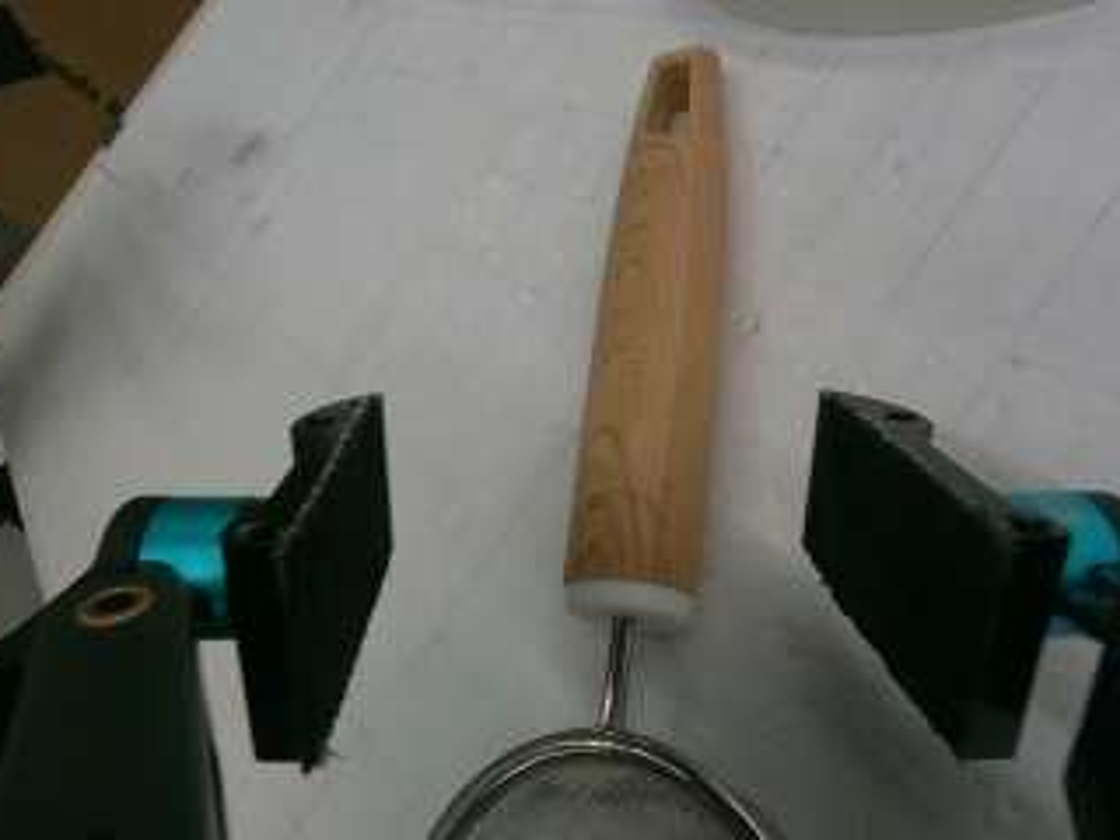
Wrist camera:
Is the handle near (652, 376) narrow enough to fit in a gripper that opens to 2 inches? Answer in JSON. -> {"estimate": true}
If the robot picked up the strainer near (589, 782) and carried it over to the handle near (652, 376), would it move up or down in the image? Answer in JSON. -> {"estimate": "up"}
